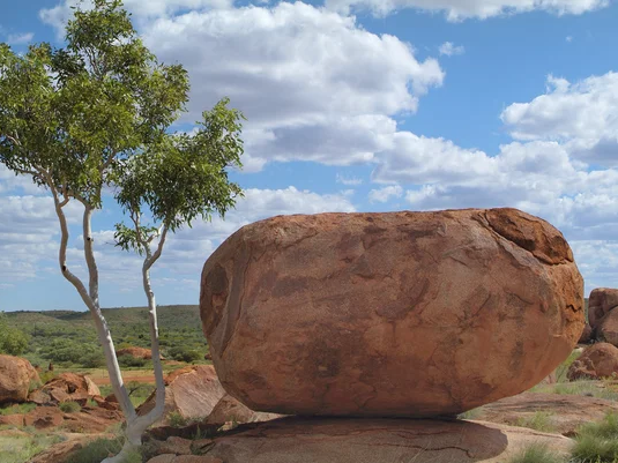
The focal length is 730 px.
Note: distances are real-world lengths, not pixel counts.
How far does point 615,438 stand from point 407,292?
15.5 feet

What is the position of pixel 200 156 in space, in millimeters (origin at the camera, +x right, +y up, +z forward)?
(-2434, 1682, 16250)

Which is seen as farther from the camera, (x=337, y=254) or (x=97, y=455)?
(x=97, y=455)

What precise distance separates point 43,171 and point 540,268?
10.4m

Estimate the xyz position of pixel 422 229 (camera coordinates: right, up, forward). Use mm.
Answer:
(1664, 34, 10703)

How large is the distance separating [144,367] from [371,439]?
123ft

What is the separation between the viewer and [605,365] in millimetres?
25816

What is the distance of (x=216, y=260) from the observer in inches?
478

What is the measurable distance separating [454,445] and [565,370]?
17.4 meters

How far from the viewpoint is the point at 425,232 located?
10673 millimetres

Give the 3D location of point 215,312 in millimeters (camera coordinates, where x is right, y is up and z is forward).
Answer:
(-1558, -1346, 12074)

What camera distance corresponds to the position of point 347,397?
11.4 meters

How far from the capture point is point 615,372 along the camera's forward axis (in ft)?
81.9

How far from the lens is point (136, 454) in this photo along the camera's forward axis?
12461mm

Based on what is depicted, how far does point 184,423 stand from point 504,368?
7.89 m

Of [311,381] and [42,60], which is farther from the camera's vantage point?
[42,60]

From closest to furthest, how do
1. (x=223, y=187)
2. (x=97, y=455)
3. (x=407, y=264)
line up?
(x=407, y=264), (x=97, y=455), (x=223, y=187)

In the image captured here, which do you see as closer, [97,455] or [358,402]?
[358,402]

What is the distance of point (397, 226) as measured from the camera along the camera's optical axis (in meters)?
10.8

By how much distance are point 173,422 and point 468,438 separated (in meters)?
7.14

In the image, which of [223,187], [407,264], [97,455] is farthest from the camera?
[223,187]

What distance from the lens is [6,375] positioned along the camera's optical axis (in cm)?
2862

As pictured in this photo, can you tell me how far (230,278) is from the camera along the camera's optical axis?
1179 centimetres
